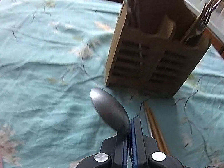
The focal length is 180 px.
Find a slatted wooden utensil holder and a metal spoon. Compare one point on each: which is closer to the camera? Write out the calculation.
Slatted wooden utensil holder: pixel (154, 57), depth ≈ 27.8 cm
Metal spoon: pixel (109, 108), depth ≈ 9.9 cm
Comparison: 9.9 < 27.8
Answer: metal spoon
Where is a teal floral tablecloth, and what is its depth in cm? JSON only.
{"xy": [19, 66], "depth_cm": 28.3}
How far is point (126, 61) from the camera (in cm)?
28.6
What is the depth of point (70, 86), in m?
0.288
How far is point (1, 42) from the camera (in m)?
0.313
